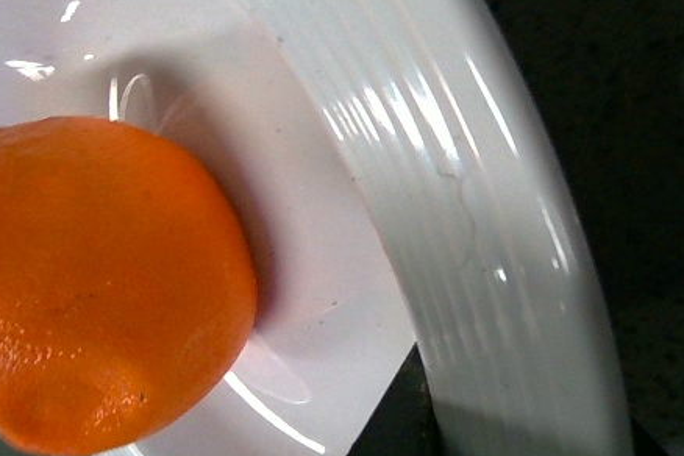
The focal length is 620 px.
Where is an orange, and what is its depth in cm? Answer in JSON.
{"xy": [83, 280], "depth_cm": 11.2}
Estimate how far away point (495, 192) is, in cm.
6.1
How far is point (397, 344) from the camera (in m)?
0.123
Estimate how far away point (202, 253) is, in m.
0.129
